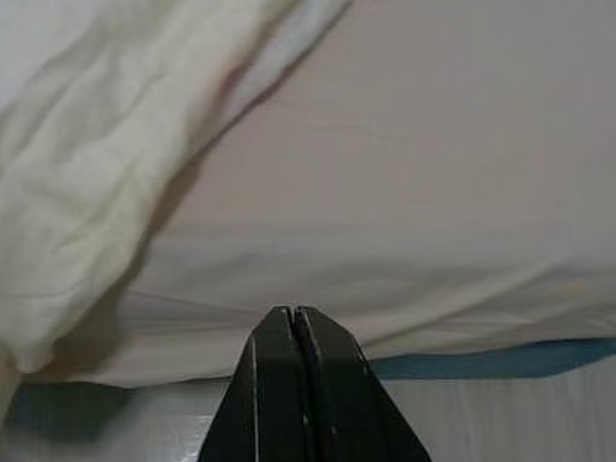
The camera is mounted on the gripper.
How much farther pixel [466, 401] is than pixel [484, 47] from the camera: 11 in.
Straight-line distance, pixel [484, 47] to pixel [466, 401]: 18 in.
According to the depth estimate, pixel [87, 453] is 28 in from the camera.
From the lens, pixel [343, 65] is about 18 in away.
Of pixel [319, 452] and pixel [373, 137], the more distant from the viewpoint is pixel [373, 137].
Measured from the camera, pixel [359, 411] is 3 in away.
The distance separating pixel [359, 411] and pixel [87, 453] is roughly 29 in.
